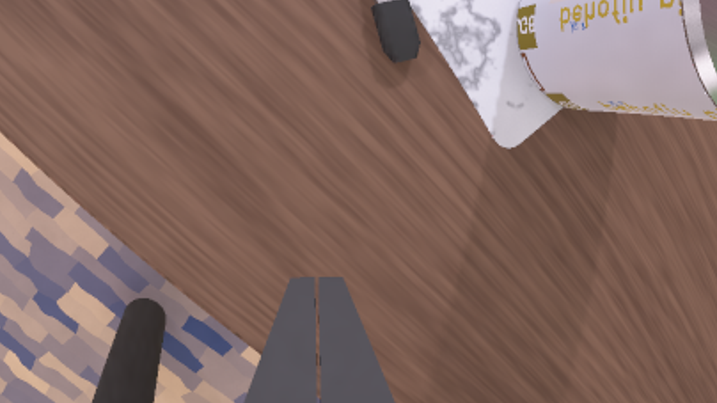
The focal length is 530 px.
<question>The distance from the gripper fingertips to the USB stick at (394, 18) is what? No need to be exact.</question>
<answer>Approximately 0.14 m.</answer>
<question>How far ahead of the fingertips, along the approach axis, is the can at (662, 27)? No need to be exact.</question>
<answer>Close to 0.06 m.</answer>
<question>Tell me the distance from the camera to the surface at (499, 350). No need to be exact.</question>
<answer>Somewhere near 0.27 m.</answer>
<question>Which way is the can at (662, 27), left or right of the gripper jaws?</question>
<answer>Confirmed: right.</answer>
